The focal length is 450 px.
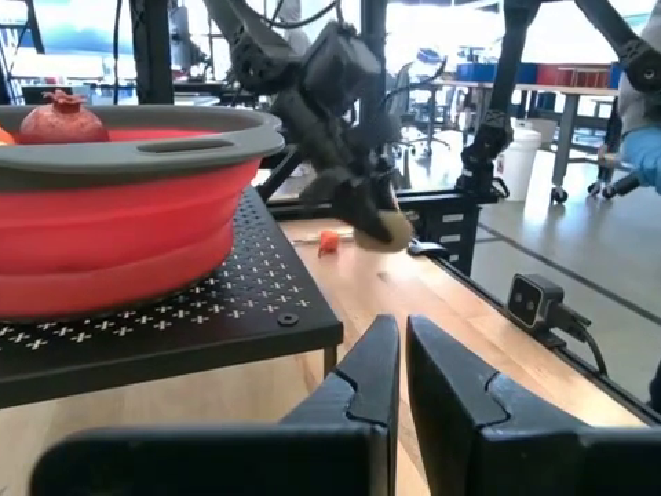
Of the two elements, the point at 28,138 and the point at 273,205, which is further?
the point at 273,205

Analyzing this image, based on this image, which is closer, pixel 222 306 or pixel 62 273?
pixel 62 273

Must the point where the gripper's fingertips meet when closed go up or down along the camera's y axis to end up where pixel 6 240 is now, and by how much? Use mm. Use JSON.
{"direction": "up", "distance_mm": 23}

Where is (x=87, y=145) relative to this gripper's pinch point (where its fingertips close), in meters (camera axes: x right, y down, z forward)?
(-0.092, -0.052, 0.035)

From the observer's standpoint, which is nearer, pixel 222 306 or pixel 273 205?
pixel 222 306

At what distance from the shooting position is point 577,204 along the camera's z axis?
4065mm

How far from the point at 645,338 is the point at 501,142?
172.7 centimetres

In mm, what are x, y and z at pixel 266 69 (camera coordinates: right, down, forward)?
(-71, -201, 508)

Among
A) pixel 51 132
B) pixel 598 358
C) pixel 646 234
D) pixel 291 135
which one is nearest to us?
pixel 51 132

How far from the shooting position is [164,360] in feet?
0.610

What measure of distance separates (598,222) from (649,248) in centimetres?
56.9

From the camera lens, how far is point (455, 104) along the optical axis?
4948 mm

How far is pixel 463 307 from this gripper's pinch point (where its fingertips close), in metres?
0.418

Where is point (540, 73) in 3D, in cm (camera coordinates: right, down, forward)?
(189.5, -157.1, 390.3)

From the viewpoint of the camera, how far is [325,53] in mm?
478

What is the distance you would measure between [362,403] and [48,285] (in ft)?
0.551

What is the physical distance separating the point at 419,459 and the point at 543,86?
4.207 meters

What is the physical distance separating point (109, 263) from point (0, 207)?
4.3 centimetres

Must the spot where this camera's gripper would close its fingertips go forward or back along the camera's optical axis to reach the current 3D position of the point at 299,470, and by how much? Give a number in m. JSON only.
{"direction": "back", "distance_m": 0.073}

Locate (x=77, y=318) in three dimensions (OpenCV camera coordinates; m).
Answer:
(-0.110, 0.031, 0.199)

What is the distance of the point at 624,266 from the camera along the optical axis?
9.093 feet

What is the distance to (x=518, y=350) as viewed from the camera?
1.379 ft

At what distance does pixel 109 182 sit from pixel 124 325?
0.076m

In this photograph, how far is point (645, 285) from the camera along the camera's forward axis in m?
2.497

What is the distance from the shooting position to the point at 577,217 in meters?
3.716

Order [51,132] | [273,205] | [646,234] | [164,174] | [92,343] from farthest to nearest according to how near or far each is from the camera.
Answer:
[646,234] > [273,205] > [51,132] > [92,343] > [164,174]

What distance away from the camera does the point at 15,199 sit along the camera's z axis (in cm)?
15.1
